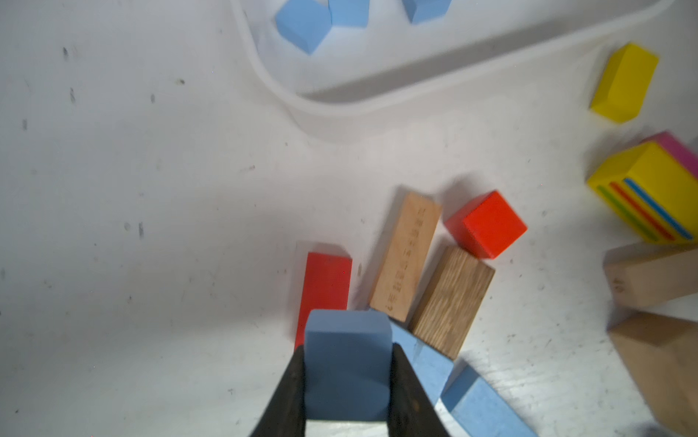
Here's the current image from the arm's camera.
In camera coordinates, the flat red block @ (327, 281) has a depth of 6.2 in.
The z-distance from the camera to the blue building block @ (346, 366) is 3.2 in.
Pixel (423, 357) sits 6.0 in from the camera.
The depth of pixel (230, 245) is 6.9 in.
The distance separating pixel (448, 16) and the blue building block @ (346, 366) is roughly 9.4 in.
Relative to the camera, pixel (70, 340) sits at a depth of 6.6 in.
Looking at pixel (314, 274) and pixel (448, 16), the one further back is pixel (448, 16).
From the viewpoint of this photo, pixel (524, 178) is 7.1 in away.
